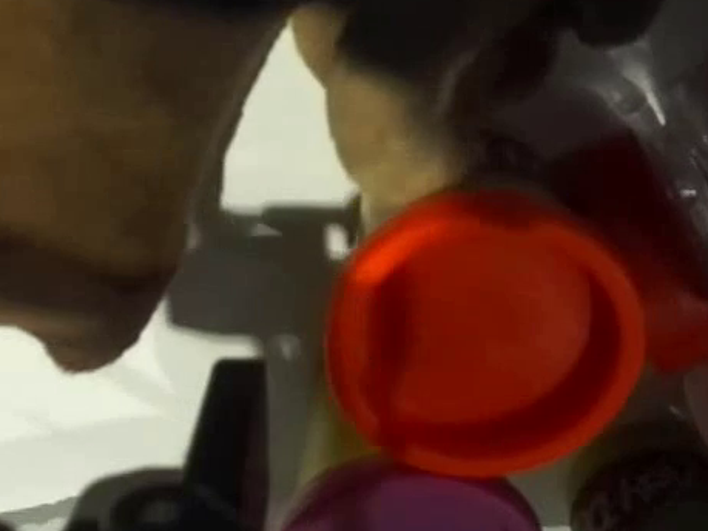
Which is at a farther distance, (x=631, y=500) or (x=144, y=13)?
(x=631, y=500)

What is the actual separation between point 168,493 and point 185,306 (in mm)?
127

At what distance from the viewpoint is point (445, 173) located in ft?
0.545

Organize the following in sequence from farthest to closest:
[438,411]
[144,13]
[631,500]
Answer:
[631,500] → [438,411] → [144,13]

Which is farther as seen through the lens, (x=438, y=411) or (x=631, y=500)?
(x=631, y=500)

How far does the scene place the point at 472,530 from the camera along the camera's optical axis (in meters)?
0.200

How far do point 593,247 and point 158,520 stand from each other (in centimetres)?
8.1

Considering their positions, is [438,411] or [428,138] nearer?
[428,138]

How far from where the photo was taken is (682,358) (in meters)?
0.199

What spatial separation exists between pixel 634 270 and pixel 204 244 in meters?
0.089

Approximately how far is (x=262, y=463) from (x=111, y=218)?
0.179 ft

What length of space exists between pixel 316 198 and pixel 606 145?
0.191 ft

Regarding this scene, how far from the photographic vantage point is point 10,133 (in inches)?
6.50

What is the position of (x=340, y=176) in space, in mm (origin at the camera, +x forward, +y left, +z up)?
(226, 3, 18)

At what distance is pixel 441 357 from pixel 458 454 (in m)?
0.017

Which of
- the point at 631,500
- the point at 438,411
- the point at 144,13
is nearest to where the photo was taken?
the point at 144,13

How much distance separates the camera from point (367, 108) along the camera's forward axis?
0.157 m

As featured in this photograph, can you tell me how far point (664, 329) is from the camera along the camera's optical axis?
19.4 cm

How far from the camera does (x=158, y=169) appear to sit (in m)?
0.172

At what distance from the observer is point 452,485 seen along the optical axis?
0.635 feet

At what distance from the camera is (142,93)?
0.529ft

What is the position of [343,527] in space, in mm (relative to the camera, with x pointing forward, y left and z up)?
(198, 2, -46)

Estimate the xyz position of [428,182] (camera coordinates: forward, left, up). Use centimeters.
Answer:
(16.6, -1.1, 1.2)
